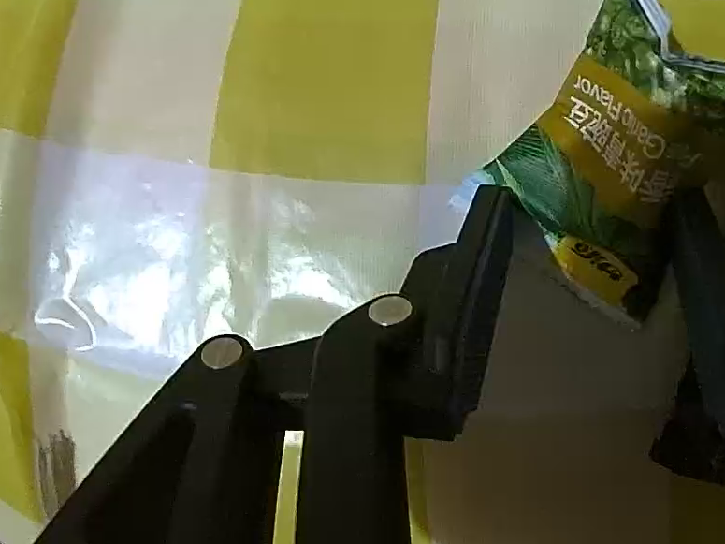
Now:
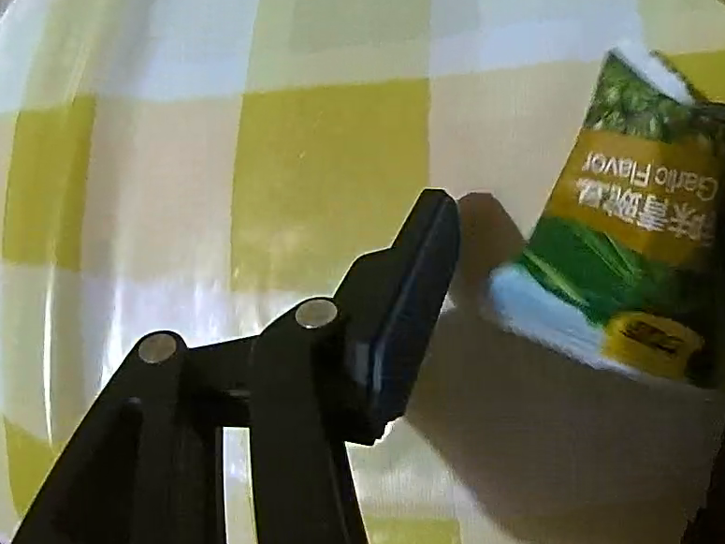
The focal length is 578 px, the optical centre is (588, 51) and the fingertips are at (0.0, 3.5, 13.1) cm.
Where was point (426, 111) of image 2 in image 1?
[433, 11]
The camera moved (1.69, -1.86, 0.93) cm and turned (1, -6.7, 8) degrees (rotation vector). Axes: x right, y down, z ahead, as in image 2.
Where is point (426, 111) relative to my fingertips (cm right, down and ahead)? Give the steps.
Match in image 1: (433, 11)
Lens distortion: small
With the camera's turn undone = (433, 11) rotated by (-1, 6.7, -8) degrees = (500, 39)
Shift in x = 500 - 426 = 74 px
Pixels from centre = 500 - 588 = -88 px
Depth = (focal length * move right - pixels from centre * move ahead) / shift = (578 * 1.69 - (-88) * 0.93) / 74 = (976.82 - (-81.84)) / 74 = 1058.66 / 74 = 14.3 cm
Right of the camera = (x - centre x) * depth / focal length = (426 - 588) * 14.3 / 578 = -4.0 cm
Down from the camera = (y - centre y) * depth / focal length = (111 - 51) * 14.3 / 578 = 1.5 cm
Offset = (right, down, depth) - fingertips = (-4.0, 1.5, 14.3) - (0.0, 3.5, 13.1) = (-4.0, -2.0, 1.2) cm
Between the fingers? no
